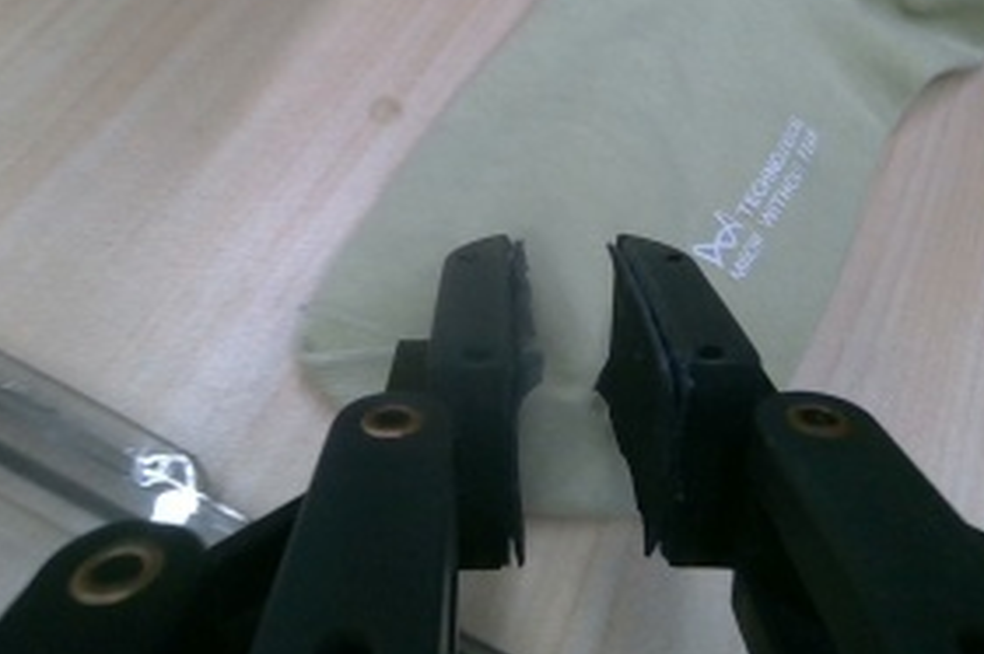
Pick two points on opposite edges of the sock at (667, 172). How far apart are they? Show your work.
Physical size: about 7.6 cm
Edge pixels: (488, 63), (834, 274)
Size in the image = sqrt((834 - 488)^2 + (274 - 63)^2) = 405 px
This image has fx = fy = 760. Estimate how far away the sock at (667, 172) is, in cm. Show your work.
Depth = focal length * physical size / size in the image = 760 * 7.6 / 405 = 14.3 cm
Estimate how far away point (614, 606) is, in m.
0.108
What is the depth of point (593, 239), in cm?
11.7
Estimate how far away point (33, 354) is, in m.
0.108
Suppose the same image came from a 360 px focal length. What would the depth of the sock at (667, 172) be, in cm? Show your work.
Depth = focal length * physical size / size in the image = 360 * 7.6 / 405 = 6.8 cm
